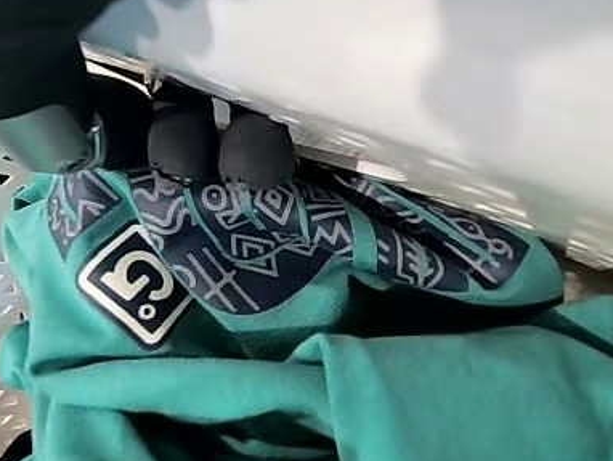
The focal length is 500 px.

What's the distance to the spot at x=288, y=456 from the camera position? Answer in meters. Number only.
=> 0.103
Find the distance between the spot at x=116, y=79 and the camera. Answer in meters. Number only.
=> 0.097
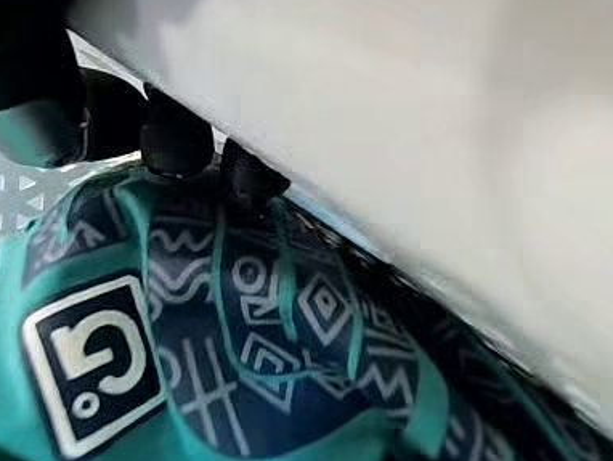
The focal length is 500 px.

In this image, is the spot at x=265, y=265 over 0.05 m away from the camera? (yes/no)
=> Yes.
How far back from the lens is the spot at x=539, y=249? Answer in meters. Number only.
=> 0.049
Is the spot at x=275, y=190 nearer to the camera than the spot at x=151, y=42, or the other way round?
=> spot at x=151, y=42
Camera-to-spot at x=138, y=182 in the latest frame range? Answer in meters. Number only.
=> 0.109
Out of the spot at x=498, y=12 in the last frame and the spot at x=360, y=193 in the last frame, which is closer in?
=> spot at x=498, y=12 in the last frame
